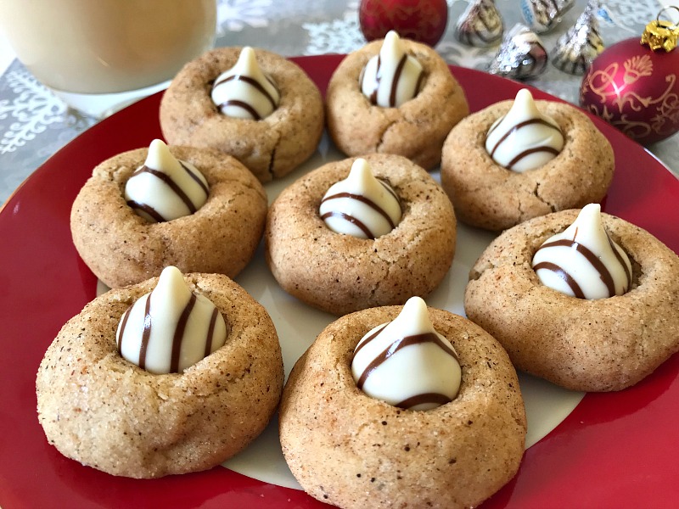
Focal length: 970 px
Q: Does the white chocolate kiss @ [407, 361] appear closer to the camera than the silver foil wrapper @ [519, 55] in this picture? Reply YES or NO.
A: YES
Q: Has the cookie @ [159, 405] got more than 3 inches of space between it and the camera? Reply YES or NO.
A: YES
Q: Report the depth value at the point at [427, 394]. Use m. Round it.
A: 0.20
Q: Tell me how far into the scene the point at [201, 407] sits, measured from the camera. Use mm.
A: 201
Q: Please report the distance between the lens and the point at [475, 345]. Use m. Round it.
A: 0.21
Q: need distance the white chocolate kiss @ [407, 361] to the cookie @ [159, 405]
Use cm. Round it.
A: 5
